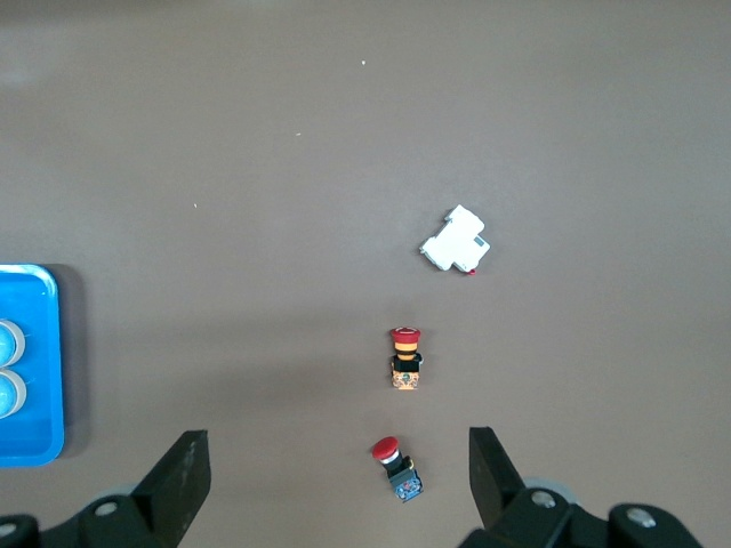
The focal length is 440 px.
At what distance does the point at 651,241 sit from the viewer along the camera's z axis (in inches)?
23.38

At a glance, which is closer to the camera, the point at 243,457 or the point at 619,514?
the point at 619,514

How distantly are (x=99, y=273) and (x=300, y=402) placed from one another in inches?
12.66

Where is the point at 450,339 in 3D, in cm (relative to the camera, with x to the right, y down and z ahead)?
(11.1, 8.6, 59.8)

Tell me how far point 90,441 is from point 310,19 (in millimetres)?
641

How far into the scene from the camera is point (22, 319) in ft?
1.929

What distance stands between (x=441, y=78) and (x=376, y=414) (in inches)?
18.11

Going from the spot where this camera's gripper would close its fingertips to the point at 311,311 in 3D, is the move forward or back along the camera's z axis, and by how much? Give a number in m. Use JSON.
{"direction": "forward", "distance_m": 0.431}

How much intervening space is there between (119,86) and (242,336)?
369 mm

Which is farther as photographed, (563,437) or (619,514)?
(563,437)

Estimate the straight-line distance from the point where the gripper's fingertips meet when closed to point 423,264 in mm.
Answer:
445

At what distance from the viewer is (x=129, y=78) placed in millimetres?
578

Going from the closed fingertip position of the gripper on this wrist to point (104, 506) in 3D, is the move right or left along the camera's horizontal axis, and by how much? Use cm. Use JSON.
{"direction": "left", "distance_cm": 5.1}

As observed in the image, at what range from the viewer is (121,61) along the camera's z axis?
0.577 m

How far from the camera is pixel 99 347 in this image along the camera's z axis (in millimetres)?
595

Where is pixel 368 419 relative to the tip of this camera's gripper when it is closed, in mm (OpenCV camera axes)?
(11, 137, 439)

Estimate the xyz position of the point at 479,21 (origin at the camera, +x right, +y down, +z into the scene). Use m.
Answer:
(0.147, -0.337, 0.579)

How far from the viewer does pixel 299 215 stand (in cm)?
58.9

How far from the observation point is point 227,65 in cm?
57.9

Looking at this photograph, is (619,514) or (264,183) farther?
(264,183)

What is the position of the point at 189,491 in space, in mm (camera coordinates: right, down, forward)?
(-54, 65, 132)

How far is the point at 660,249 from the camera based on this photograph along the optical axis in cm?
59.4

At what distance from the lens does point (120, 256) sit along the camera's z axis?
58.9 centimetres

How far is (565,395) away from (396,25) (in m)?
0.547

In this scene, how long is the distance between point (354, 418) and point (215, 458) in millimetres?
200
